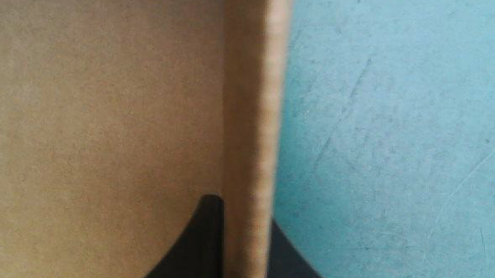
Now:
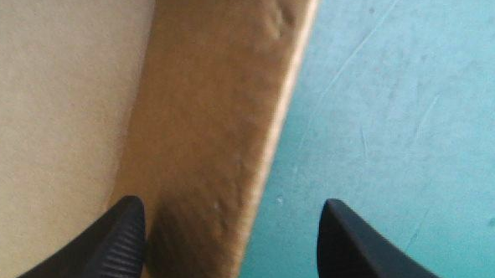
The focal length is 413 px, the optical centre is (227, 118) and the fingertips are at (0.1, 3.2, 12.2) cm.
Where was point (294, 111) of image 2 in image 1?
[423, 207]
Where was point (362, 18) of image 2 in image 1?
[480, 146]
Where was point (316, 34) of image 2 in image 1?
[442, 153]
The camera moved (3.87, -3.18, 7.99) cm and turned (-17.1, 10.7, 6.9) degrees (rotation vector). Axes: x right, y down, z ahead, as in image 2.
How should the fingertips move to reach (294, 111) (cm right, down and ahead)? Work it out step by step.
Same point in image 1: (423, 207)
Lens distortion: small
Corrected for the turn = (423, 207) rotated by (17.1, -10.7, -6.9) degrees = (335, 63)
Shift in y = 63 - 111 = -48 px
Pixels from centre = 63 - 118 = -55 px
Depth = (focal length * move down - pixels from centre * move ahead) / shift = (413 * (-3.18) - (-55) * 7.99) / (-48) = (-1313.34 - (-439.45)) / (-48) = -873.89 / (-48) = 18.2 cm
Right of the camera = (x - centre x) * depth / focal length = (294 - 227) * 18.2 / 413 = 3.0 cm
Down from the camera = (y - centre y) * depth / focal length = (111 - 118) * 18.2 / 413 = -0.3 cm
Offset = (right, down, depth) - fingertips = (3.0, -0.3, 18.2) - (0.1, 3.2, 12.2) = (2.9, -3.5, 6.0) cm
Between the fingers? no
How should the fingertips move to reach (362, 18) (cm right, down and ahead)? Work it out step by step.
Same point in image 1: (480, 146)
Lens distortion: small, but the shift is too small to rely on once the turn is undone
Estimated depth: about 17.5 cm
Right of the camera = (x - centre x) * depth / focal length = (362 - 227) * 17.5 / 413 = 5.7 cm
Down from the camera = (y - centre y) * depth / focal length = (18 - 118) * 17.5 / 413 = -4.2 cm
Offset = (right, down, depth) - fingertips = (5.7, -4.2, 17.5) - (0.1, 3.2, 12.2) = (5.6, -7.4, 5.3) cm
Between the fingers? no
